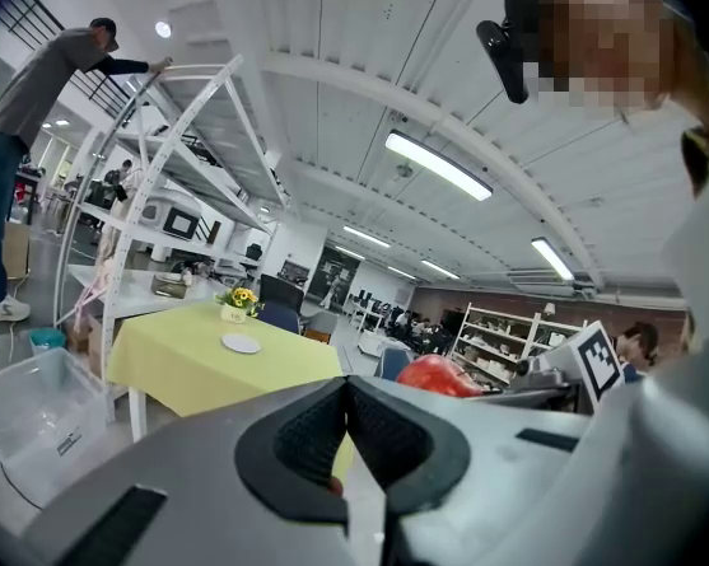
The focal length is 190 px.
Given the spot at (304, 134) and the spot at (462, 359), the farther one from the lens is the spot at (462, 359).
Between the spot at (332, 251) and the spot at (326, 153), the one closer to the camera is the spot at (326, 153).
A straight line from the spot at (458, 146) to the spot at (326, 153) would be 189 centimeters long.
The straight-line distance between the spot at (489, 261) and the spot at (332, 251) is 420 centimeters.
